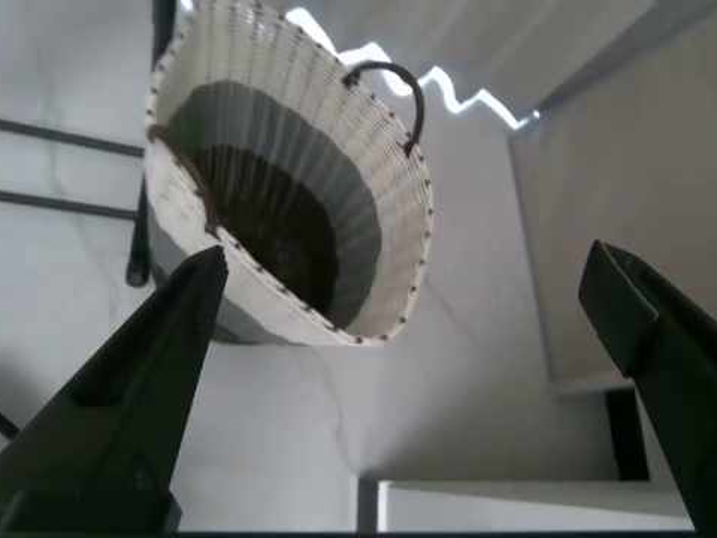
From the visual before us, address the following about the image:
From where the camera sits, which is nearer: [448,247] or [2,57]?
[2,57]

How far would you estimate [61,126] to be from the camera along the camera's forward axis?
37.24 inches

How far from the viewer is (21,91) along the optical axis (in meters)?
0.933

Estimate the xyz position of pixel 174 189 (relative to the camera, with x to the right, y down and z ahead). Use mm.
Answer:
(-219, -95, 579)

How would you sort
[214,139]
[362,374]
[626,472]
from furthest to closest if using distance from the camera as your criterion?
1. [626,472]
2. [362,374]
3. [214,139]

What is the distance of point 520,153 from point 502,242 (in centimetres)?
33.5

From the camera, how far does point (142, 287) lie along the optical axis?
922 mm

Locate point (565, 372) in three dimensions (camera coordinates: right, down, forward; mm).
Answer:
(548, 275, 1273)

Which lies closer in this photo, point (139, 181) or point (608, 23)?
point (139, 181)

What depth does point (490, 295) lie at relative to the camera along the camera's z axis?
4.277ft

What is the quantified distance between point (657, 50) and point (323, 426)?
122.0 centimetres

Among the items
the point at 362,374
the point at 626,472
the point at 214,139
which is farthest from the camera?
the point at 626,472

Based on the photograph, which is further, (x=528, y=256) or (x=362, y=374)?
(x=528, y=256)

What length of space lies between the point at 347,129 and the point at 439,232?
1.869 ft

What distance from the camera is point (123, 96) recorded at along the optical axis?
1.022 meters

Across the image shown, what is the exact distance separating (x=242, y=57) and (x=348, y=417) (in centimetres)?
71.0

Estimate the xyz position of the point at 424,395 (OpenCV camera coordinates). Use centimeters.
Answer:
(15.2, 29.0, 111.6)

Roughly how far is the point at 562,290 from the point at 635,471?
514 mm

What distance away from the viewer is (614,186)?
1.234 metres

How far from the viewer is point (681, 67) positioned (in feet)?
3.731

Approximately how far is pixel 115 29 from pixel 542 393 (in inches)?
53.16

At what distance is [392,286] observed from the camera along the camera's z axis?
2.291 ft

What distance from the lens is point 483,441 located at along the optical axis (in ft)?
3.784
